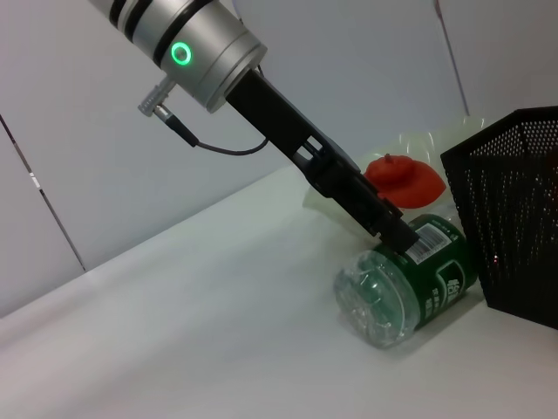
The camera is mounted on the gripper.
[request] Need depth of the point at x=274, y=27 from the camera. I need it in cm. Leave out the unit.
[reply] 82.4
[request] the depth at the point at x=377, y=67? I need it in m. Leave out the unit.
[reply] 0.686
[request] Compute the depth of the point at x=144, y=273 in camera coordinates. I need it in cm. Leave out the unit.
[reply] 69.5
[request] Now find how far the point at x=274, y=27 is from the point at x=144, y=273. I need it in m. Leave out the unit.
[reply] 0.423
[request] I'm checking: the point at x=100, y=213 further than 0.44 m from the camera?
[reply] yes
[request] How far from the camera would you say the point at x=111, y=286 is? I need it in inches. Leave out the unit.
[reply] 27.4
